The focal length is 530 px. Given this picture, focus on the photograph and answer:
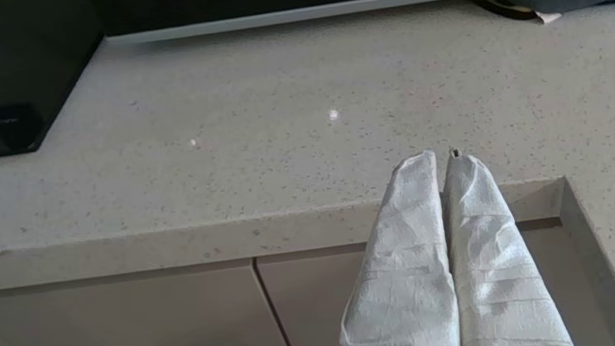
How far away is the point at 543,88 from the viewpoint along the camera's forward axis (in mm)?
378

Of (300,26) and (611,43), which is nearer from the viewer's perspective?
(611,43)

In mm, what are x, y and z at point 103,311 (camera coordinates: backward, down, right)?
(-401, 100, -144)

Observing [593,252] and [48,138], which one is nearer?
[593,252]

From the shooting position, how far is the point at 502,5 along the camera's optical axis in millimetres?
467

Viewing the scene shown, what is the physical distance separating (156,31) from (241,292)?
0.257 meters

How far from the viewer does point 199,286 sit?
385 millimetres

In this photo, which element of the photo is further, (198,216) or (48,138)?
(48,138)

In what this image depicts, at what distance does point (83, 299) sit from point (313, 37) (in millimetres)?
285

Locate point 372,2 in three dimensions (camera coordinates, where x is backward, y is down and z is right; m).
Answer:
(-0.486, -0.153, 0.060)

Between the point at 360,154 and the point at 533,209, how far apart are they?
0.122m

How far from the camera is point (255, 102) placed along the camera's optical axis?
17.41 inches

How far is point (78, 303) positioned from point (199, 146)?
0.452 feet

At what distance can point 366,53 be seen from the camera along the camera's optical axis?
0.462m

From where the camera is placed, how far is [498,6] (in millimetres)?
470

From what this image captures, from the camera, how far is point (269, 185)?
0.367 m

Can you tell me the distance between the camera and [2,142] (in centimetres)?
47.0

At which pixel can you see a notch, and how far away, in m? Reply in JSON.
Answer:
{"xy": [599, 257], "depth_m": 0.276}
